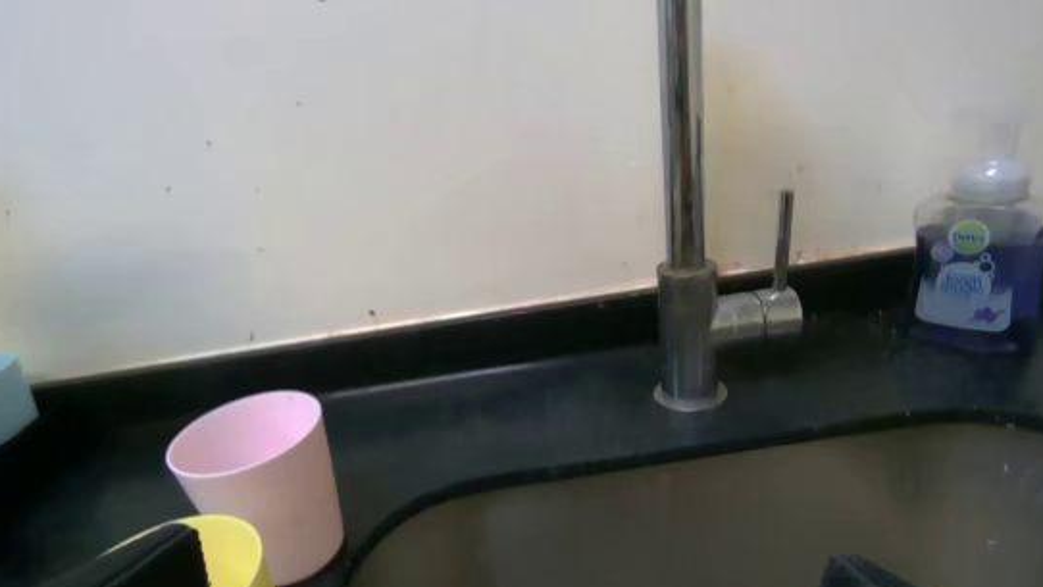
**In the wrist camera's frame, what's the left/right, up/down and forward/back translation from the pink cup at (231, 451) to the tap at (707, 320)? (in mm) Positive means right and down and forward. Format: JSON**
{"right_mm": 278, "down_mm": -74, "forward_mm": 64}

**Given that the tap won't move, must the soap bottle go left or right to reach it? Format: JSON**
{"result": "left"}

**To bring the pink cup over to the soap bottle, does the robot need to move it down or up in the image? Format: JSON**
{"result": "up"}

